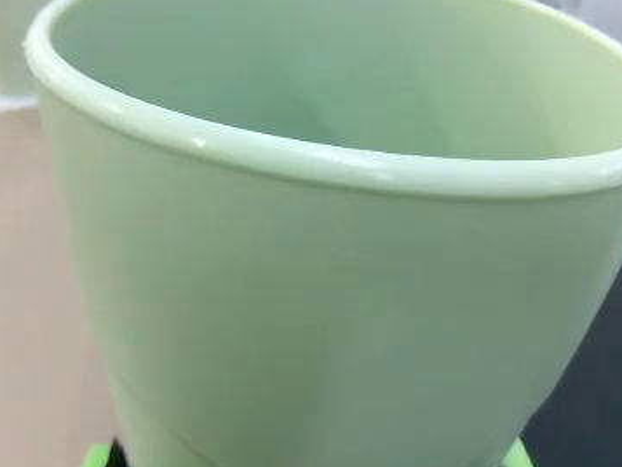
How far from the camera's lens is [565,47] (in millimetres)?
97

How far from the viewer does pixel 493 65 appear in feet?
0.36

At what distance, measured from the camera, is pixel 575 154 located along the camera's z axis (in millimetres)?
96

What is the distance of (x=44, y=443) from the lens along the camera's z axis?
20.0 centimetres

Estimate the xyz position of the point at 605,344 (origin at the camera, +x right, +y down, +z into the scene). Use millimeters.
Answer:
(134, 49, 264)

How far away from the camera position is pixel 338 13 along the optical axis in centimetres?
11.5

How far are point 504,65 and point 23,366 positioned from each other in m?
0.21

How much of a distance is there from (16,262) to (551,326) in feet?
0.89

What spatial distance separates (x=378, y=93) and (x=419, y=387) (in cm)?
7.3

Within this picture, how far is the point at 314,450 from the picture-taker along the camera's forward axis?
67 mm

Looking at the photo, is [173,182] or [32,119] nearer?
[173,182]

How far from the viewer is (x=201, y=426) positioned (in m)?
0.07

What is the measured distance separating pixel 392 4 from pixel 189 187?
78 mm

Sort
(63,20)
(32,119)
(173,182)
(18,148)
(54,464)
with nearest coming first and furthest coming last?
(173,182)
(63,20)
(54,464)
(18,148)
(32,119)

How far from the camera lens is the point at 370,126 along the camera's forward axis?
12.4 centimetres

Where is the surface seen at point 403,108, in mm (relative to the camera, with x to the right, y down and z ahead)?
(18, -24, 122)

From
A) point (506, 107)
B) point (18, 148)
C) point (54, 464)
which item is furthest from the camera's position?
point (18, 148)

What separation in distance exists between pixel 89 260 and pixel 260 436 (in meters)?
0.03

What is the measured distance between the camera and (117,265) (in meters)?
0.06

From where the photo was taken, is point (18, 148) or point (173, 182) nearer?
point (173, 182)

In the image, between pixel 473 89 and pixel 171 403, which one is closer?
pixel 171 403

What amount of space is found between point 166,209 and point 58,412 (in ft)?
0.62

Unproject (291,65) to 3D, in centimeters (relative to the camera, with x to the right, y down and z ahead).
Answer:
(-0.3, -3.2, 11.8)
